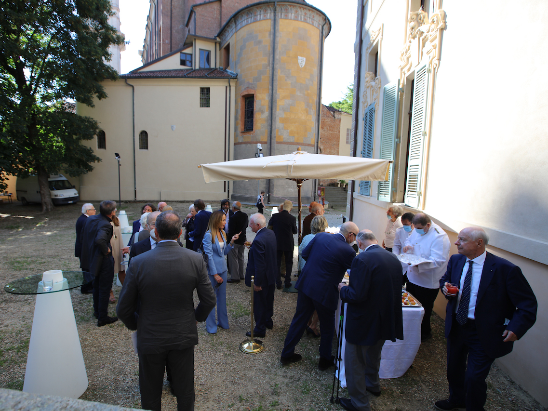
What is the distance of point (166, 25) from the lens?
2934cm

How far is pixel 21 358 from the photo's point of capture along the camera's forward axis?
153 inches

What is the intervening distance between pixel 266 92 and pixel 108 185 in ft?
42.1

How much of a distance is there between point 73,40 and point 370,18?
14864 mm

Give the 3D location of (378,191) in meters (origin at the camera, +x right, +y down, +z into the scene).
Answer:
(2.66, -0.37, 8.03)

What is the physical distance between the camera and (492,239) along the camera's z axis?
13.1 feet

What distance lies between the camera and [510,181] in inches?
149

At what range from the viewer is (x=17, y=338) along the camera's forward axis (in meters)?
4.36

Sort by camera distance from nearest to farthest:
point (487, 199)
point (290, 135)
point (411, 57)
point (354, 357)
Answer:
point (354, 357)
point (487, 199)
point (411, 57)
point (290, 135)

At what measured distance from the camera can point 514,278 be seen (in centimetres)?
261

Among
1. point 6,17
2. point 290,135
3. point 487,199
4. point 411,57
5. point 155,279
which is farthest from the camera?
point 290,135

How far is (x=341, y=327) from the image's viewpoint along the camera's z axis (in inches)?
132

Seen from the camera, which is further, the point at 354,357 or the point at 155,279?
the point at 354,357

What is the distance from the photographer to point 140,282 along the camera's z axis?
7.85 feet

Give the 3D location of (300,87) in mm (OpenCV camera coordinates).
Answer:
(1722, -7905, 20981)

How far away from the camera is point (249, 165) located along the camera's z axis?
16.5 feet

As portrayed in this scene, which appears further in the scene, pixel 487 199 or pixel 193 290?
pixel 487 199

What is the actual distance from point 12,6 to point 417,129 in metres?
17.2

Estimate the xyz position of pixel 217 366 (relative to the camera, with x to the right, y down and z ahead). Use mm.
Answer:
(-697, 1982, 3805)

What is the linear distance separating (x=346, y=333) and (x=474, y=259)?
4.49 feet

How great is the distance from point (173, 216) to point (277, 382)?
7.50ft

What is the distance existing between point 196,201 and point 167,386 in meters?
3.99

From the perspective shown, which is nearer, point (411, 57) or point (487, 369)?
point (487, 369)
